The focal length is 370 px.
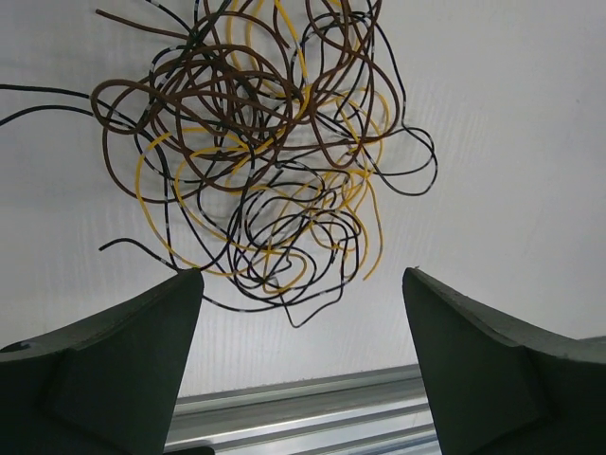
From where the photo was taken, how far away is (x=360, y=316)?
272 mm

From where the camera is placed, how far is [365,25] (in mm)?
184

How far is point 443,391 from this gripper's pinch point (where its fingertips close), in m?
0.069

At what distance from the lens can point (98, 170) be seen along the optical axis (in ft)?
0.592

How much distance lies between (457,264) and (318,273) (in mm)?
116

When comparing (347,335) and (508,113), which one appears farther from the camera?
(347,335)

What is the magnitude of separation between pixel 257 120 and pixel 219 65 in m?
0.032

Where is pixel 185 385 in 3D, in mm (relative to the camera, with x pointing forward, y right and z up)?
(253, -73, -99)

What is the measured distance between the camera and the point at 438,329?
108 mm

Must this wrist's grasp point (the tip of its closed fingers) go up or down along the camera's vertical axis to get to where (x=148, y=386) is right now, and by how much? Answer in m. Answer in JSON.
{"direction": "down", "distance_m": 0.022}

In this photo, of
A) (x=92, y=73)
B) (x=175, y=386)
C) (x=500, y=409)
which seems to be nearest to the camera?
(x=500, y=409)

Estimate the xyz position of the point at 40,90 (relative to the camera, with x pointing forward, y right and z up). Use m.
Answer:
(0.160, -0.109, 0.066)

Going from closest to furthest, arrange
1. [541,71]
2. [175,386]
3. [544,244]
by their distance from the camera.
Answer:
[175,386] → [541,71] → [544,244]

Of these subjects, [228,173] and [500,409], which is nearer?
[500,409]

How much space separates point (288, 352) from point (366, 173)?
0.451 feet

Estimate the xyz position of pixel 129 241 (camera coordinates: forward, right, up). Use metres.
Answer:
(0.199, -0.088, 0.000)

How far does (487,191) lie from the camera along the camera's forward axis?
0.845 feet

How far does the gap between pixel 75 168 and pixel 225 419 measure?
0.674 ft

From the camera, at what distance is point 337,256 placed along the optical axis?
243mm

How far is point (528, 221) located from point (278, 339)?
217 millimetres

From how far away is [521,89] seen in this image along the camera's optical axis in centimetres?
23.0

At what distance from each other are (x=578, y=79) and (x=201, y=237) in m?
0.272

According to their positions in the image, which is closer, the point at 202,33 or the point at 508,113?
the point at 202,33

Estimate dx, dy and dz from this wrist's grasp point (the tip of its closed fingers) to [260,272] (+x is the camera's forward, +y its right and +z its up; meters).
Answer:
(0.082, -0.018, -0.003)

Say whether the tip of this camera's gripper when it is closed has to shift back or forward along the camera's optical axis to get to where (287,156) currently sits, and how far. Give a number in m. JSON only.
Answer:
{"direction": "forward", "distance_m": 0.055}

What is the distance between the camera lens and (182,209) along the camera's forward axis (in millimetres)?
200

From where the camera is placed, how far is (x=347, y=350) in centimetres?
28.3
